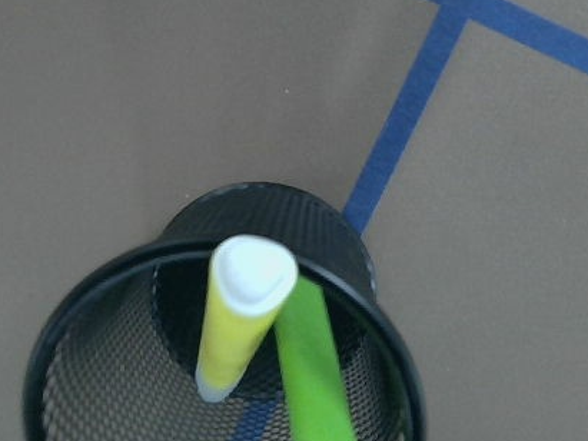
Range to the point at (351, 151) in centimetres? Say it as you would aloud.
twenty-three centimetres
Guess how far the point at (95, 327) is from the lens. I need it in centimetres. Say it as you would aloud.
nineteen centimetres
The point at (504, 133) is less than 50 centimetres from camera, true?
yes
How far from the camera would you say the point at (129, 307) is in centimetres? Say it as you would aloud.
twenty-one centimetres
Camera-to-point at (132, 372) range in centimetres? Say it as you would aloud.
twenty-one centimetres
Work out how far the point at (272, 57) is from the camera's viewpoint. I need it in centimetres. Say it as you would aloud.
twenty-two centimetres
